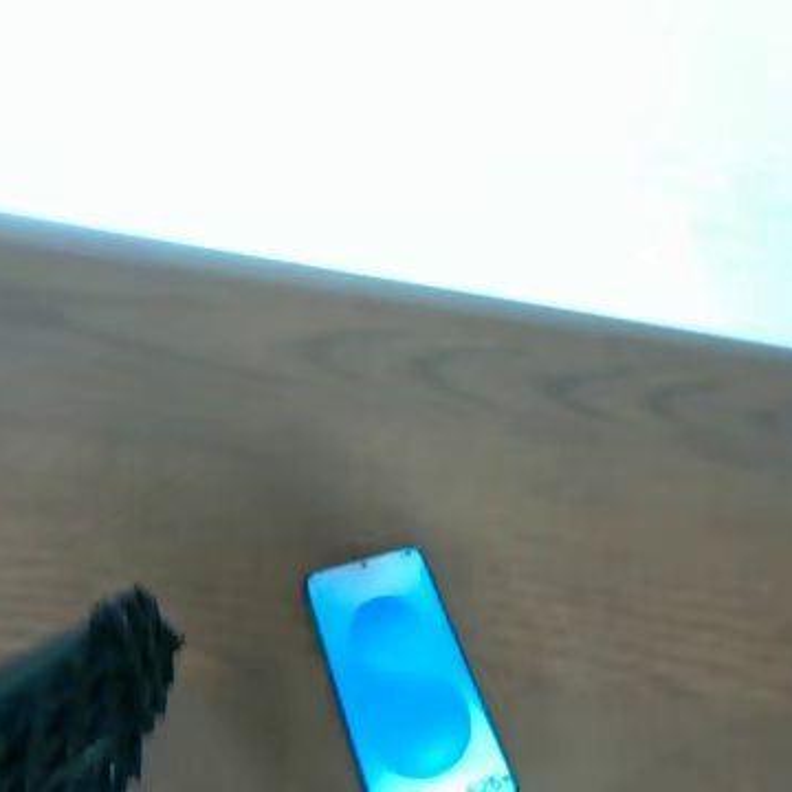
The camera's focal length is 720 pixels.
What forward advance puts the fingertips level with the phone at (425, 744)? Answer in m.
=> 0.181
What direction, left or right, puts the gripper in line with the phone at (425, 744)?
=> left
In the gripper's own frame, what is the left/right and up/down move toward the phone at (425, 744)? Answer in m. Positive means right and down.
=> [-0.034, 0.252]
